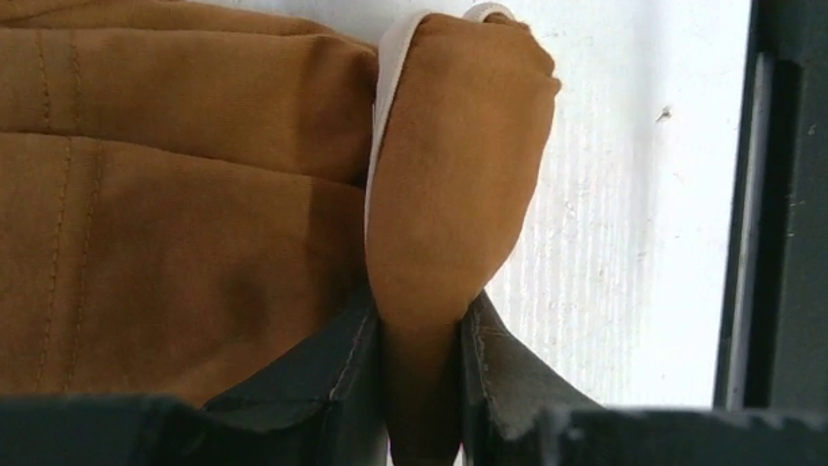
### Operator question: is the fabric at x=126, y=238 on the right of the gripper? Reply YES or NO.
NO

